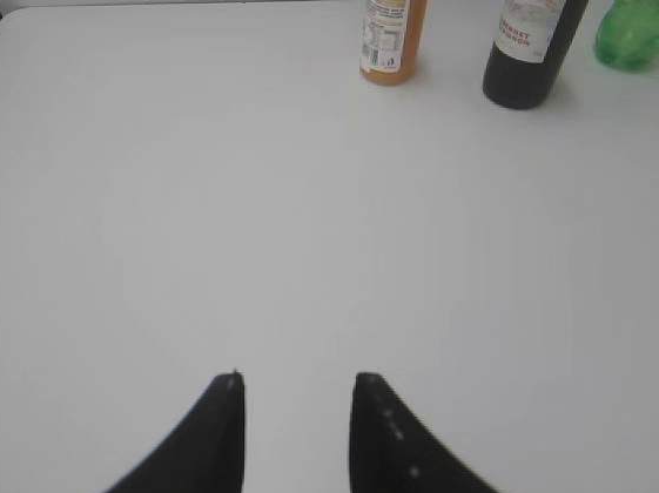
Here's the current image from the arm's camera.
(1) Tell me how far the end effector's fingertips are from the red wine. Use millimetres. Roughly is fine. Tell me briefly.
Solution: 438 millimeters, roughly.
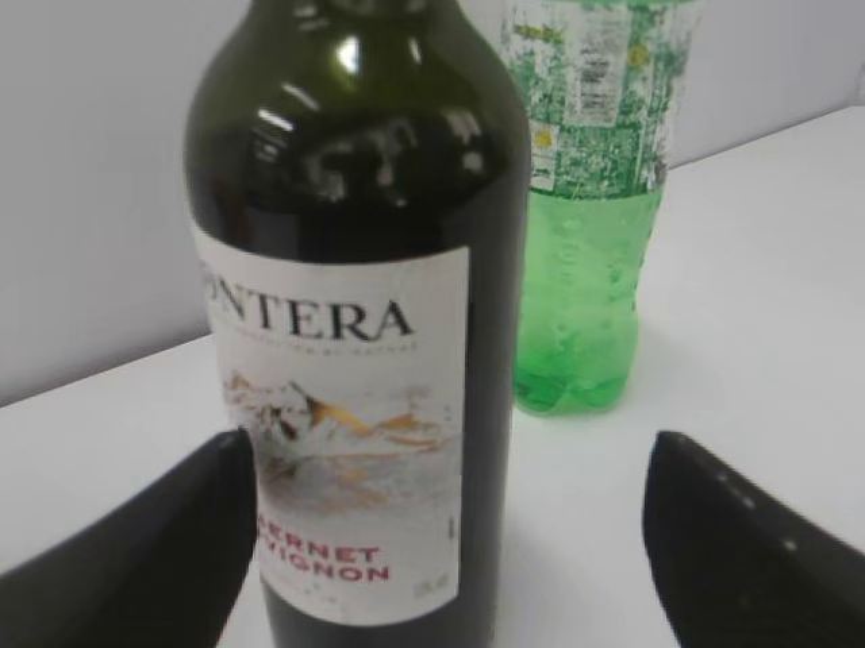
(2) Tell me how far the end effector's fingertips are from the red wine near (358, 131). Use millimetres. Roughly is fine. Tell me briefly.
Solution: 64 millimeters, roughly.
